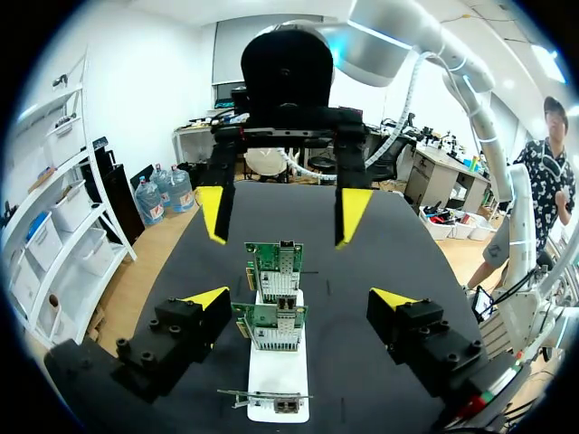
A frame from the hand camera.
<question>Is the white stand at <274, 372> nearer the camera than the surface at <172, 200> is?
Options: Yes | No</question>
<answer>Yes</answer>
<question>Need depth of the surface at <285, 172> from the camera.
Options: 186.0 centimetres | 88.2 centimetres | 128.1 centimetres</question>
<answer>186.0 centimetres</answer>
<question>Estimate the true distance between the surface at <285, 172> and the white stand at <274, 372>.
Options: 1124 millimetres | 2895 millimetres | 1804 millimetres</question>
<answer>1804 millimetres</answer>
